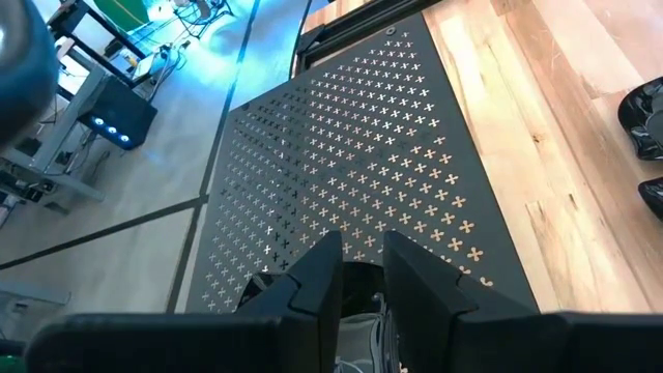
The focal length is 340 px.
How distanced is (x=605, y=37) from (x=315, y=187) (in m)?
0.369

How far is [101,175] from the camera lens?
321.7 cm

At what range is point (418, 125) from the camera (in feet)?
0.755

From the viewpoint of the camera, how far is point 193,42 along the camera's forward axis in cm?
387.6

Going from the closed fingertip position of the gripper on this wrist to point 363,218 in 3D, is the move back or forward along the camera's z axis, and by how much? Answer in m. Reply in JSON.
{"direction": "forward", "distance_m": 0.105}

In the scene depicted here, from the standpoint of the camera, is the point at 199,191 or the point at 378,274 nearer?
the point at 378,274

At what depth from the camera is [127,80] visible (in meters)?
3.661

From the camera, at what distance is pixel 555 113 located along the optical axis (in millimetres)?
349

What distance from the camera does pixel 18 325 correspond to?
2318mm

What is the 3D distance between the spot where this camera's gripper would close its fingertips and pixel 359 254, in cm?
9.5

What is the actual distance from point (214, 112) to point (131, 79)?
1.725 m

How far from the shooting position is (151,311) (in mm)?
1807

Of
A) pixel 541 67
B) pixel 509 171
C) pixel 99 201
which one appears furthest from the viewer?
pixel 99 201

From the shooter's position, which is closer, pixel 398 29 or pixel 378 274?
pixel 378 274

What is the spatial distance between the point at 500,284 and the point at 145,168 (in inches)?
123.91

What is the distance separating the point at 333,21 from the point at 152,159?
2648 millimetres

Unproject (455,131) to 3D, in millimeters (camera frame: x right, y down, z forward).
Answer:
(77, -37, 212)

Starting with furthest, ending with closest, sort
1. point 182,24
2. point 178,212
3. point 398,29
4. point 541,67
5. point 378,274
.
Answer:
point 182,24 > point 178,212 > point 541,67 > point 398,29 > point 378,274

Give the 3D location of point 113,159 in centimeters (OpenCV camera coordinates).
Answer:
(-217.1, -30.5, 328.2)

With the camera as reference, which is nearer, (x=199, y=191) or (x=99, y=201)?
(x=199, y=191)

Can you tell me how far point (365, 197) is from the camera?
222 mm

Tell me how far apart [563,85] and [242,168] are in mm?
349

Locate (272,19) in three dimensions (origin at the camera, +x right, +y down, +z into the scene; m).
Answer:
(-0.560, -1.576, 3.081)

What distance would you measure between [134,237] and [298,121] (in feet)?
7.978

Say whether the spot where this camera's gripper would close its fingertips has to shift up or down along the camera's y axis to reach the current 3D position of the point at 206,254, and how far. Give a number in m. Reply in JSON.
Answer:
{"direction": "down", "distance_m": 0.033}

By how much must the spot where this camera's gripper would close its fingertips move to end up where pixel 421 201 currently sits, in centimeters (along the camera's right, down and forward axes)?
(4.2, -1.2, 9.0)

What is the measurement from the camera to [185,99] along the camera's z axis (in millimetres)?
3157
